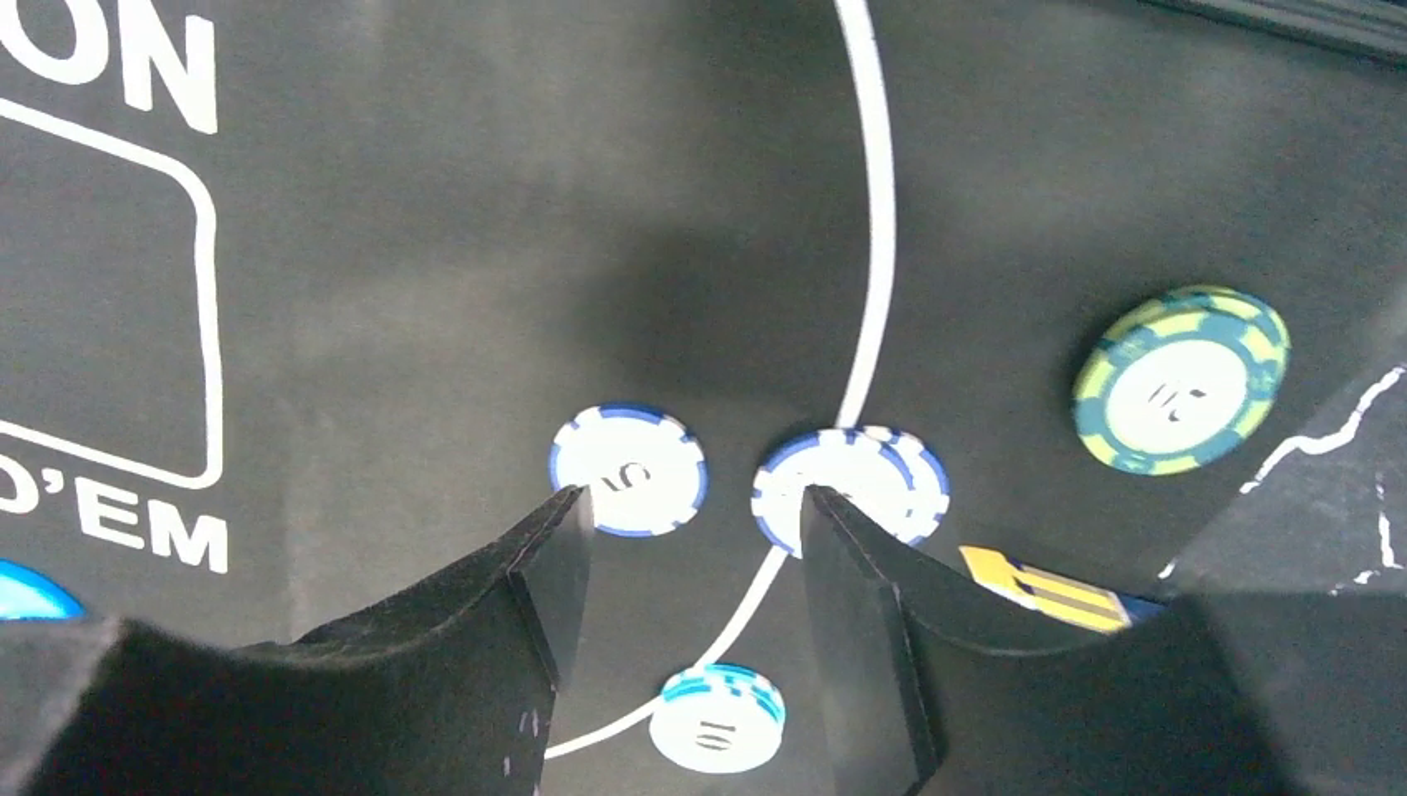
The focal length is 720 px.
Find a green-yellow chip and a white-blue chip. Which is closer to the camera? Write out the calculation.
Green-yellow chip: pixel (1182, 380), depth ≈ 15.0 cm
White-blue chip: pixel (629, 470), depth ≈ 18.3 cm
Depths: 15.0 < 18.3
Closer: green-yellow chip
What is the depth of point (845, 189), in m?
0.145
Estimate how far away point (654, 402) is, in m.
0.174
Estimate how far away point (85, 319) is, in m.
0.174
